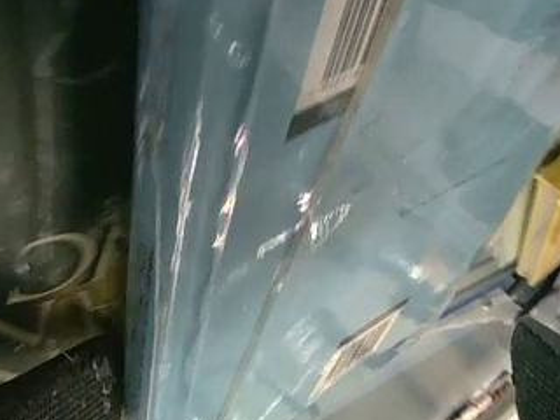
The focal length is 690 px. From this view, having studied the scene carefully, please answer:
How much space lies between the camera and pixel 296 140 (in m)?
0.102

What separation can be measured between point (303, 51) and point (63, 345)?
3.12 inches

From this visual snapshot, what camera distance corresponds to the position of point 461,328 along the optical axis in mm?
486

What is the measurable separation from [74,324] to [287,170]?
55 mm

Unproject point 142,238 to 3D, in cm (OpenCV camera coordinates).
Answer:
(-2.0, 0.4, 10.2)

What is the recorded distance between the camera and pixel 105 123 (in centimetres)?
9.7

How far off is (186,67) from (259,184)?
0.028 metres

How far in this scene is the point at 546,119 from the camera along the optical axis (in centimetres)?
16.8

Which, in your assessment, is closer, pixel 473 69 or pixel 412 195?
pixel 473 69

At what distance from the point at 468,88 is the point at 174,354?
72mm

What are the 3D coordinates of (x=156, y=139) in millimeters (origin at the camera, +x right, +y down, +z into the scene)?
(-15, -9, 88)

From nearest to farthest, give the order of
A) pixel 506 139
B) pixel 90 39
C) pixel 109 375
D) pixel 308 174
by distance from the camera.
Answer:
pixel 90 39, pixel 308 174, pixel 109 375, pixel 506 139

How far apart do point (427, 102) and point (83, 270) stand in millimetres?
67

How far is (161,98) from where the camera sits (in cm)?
8.3

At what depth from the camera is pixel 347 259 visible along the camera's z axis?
0.483ft

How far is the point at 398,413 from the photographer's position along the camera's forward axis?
0.618 m

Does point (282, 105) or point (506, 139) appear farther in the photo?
point (506, 139)

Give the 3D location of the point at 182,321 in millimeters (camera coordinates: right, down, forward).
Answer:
(-16, 19, 115)

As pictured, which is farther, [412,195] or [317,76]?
[412,195]

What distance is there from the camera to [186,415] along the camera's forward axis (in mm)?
145

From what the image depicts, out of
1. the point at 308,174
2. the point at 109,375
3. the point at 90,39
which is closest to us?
the point at 90,39

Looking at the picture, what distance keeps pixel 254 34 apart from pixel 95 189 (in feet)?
0.130

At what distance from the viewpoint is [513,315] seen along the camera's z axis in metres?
0.574
